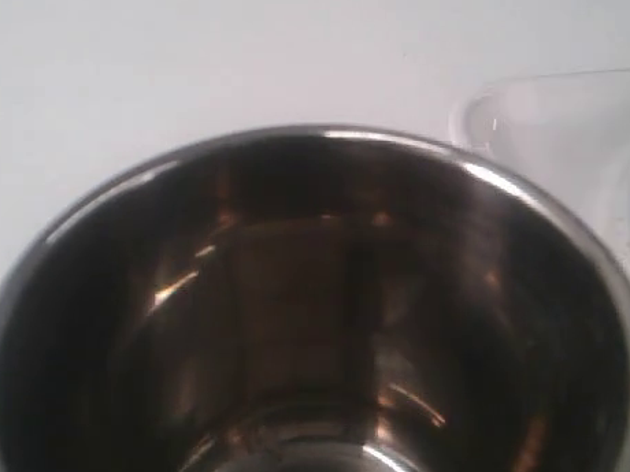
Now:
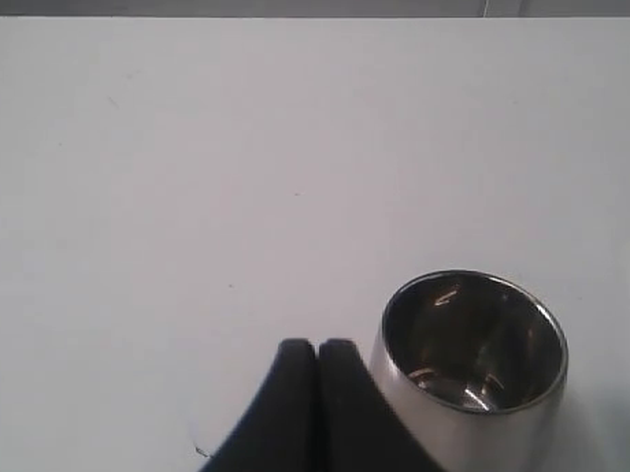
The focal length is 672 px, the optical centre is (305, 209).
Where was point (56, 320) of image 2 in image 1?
out of view
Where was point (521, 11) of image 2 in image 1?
out of view
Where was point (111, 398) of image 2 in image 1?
out of view
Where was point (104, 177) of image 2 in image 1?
out of view
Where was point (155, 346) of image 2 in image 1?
out of view
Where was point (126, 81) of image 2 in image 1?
out of view
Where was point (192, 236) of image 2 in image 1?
out of view
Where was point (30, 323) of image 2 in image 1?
out of view
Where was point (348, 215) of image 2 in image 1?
[6, 223]
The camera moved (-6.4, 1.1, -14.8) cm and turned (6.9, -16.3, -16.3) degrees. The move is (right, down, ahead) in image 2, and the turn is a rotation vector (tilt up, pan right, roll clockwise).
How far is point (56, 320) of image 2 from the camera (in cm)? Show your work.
Match in image 1: out of view, so can't triangulate
Depth ≈ 34.4 cm
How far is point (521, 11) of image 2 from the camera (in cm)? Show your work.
Match in image 1: out of view, so can't triangulate
Depth ≈ 104.1 cm
